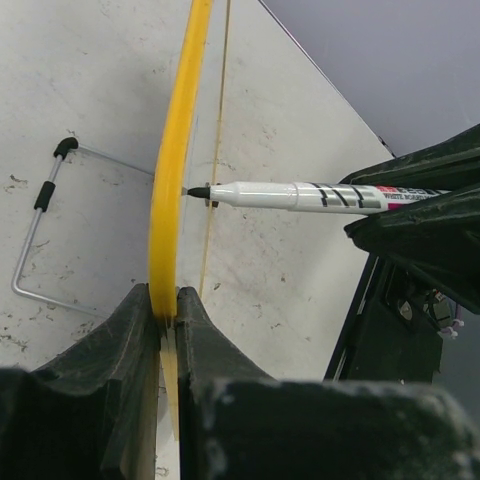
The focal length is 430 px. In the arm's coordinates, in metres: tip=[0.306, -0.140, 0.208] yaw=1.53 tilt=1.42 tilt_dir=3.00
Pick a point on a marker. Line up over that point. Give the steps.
Marker: pixel (303, 195)
Where the gripper would land: (20, 386)
Gap right in the picture: about 0.023 m
Gap up in the picture: about 0.024 m
Picture right, in the arm's axes = (cos(yaw), sin(yaw)) = (cos(1.53), sin(1.53)) = (0.041, 0.999)
Picture up, in the arm's axes = (-sin(yaw), cos(yaw)) = (-0.999, 0.041)
Move = gap right * picture right + gap up * picture up = 0.023 * (0.041, 0.999) + 0.024 * (-0.999, 0.041) = (-0.023, 0.024) m
New position = tip + move = (0.306, -0.140) + (-0.023, 0.024) = (0.283, -0.116) m
Distance to move = sqrt((-0.023)^2 + 0.024^2) = 0.033 m
Lined up to begin with (within 0.02 m)? 0.033 >= 0.02, so no
